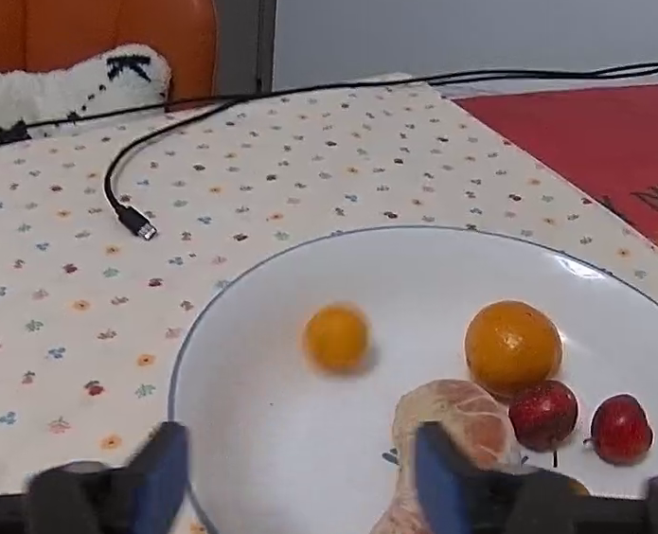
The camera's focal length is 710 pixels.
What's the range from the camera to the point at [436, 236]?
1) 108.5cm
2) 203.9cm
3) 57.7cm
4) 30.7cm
4
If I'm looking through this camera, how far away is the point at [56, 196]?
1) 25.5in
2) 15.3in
2
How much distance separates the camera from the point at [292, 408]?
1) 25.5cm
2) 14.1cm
1
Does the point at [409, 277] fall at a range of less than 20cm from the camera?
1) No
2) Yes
1
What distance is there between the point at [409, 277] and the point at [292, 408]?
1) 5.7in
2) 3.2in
2
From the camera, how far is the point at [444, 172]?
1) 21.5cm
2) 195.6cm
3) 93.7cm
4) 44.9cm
4
